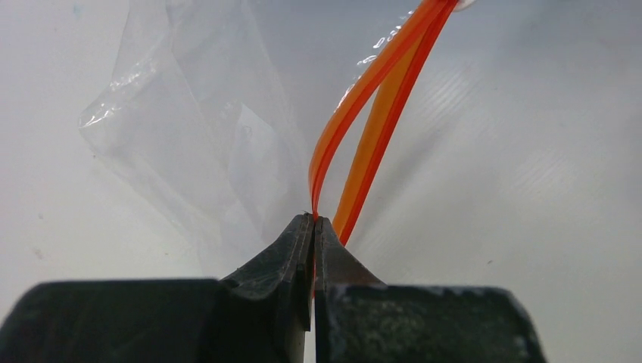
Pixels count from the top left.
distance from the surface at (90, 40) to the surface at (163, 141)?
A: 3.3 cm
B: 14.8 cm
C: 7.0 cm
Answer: B: 14.8 cm
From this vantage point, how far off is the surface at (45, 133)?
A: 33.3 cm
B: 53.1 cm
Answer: A: 33.3 cm
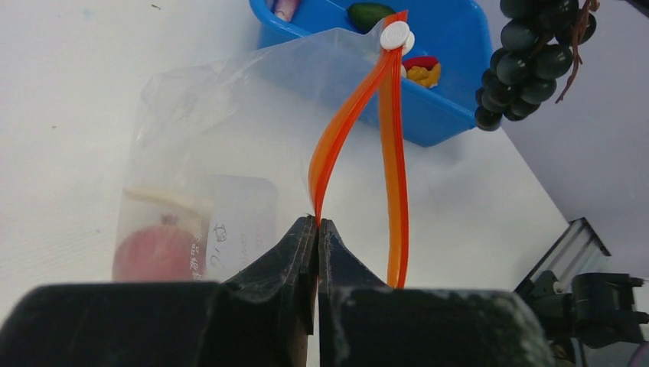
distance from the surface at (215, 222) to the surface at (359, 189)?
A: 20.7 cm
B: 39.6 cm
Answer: A: 20.7 cm
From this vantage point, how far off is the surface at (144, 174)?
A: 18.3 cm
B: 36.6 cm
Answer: B: 36.6 cm
